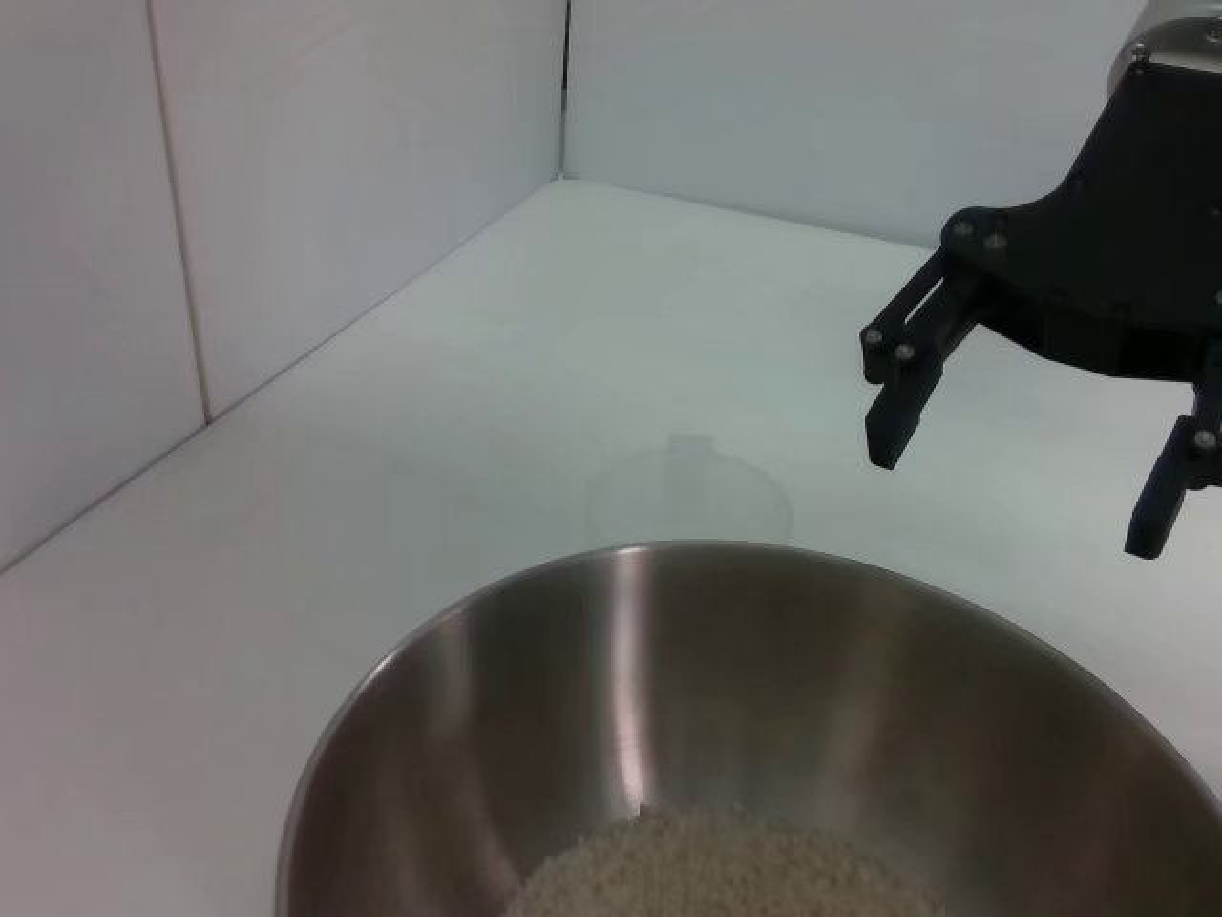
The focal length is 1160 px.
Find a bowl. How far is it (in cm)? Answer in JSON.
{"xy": [764, 652], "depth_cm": 36.5}
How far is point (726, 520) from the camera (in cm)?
51.0
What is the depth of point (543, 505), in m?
0.513
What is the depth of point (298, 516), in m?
0.499
